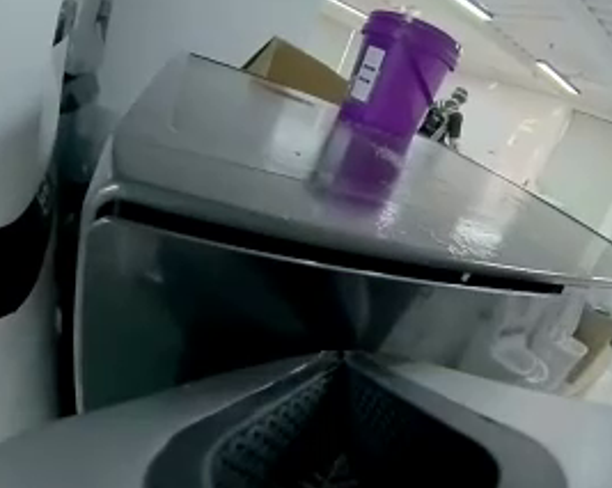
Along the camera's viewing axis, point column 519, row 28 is 128 inches out.
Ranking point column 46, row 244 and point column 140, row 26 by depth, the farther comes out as point column 140, row 26.
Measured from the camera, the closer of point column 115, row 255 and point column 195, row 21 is point column 115, row 255.
